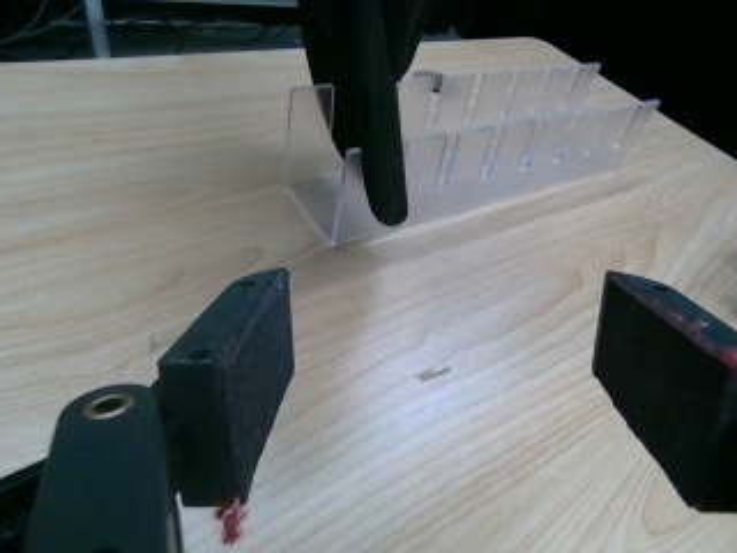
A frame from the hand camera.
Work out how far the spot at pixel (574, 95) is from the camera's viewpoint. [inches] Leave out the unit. 17.1
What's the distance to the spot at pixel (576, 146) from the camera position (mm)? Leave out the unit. 372
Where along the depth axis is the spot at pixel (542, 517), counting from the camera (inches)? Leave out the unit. 8.3
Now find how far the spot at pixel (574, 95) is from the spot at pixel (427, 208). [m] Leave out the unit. 0.217
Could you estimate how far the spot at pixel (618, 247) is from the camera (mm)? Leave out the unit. 354
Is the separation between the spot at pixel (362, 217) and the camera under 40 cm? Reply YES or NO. YES
